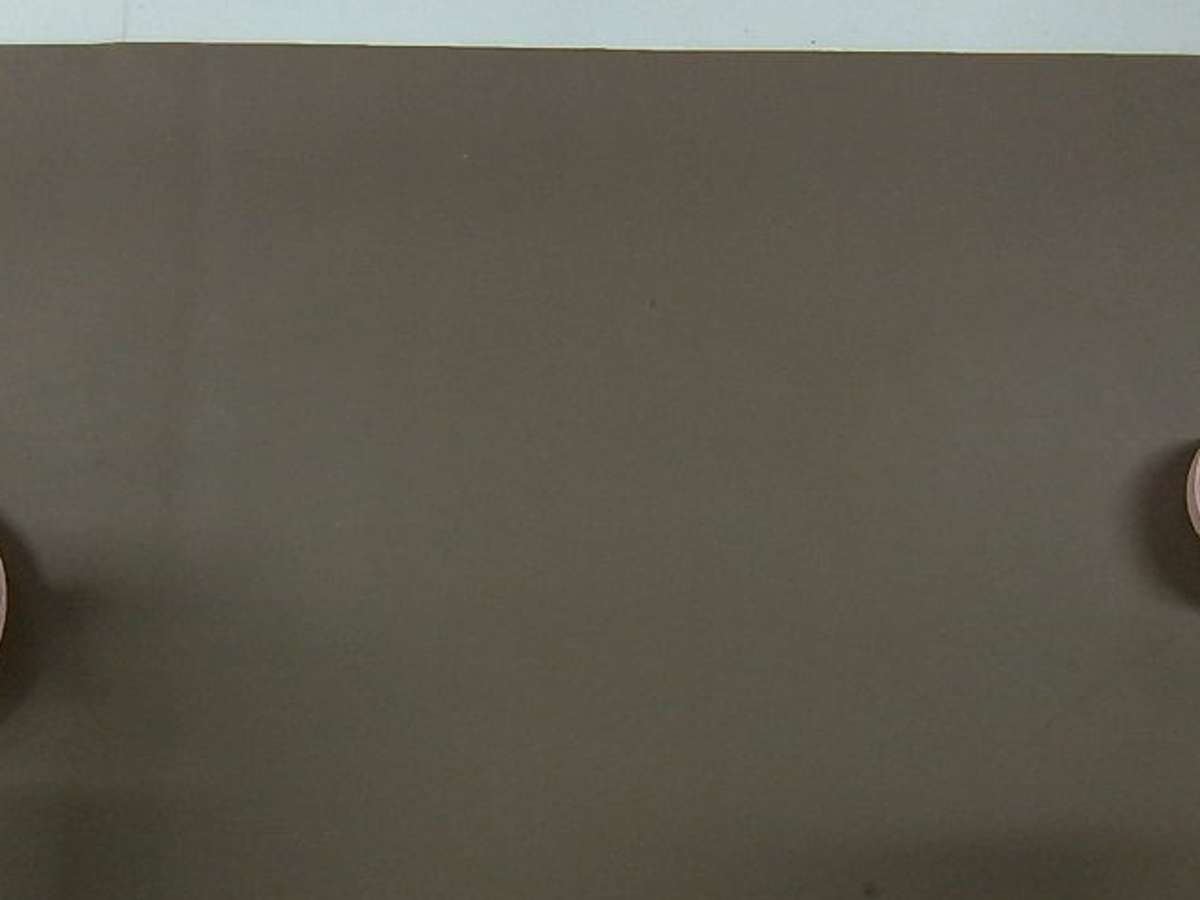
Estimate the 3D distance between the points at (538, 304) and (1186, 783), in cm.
55.8
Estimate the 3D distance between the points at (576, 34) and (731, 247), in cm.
19.9
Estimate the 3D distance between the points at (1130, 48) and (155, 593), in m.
0.81
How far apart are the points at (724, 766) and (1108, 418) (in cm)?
36.7
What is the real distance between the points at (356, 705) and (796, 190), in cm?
48.4
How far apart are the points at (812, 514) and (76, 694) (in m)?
0.52
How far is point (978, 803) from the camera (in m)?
0.86
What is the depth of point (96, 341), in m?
0.89
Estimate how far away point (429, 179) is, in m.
0.92
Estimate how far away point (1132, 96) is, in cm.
93.0
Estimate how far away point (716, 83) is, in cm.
93.0
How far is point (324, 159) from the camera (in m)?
0.92
